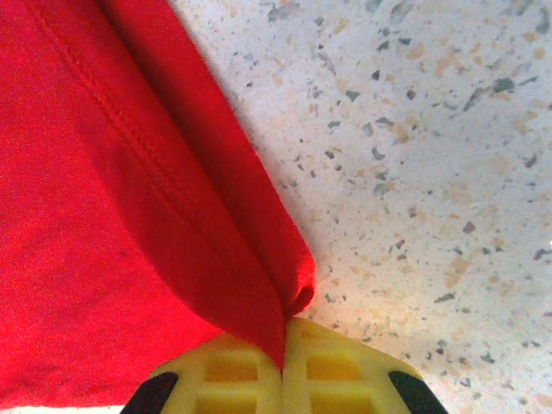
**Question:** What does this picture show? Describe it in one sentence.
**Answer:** Yellow gripper fingers are pinching the edge of a piece of red fabric lying on a pale, speckled surface.

**Question:** Tell me: pixel (x=5, y=166) or pixel (x=410, y=153), which is nearer the camera?
**Answer:** Pixel (x=410, y=153).

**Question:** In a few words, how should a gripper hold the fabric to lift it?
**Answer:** Pinch an edge and lift gently.

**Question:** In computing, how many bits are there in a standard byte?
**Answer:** Eight bits

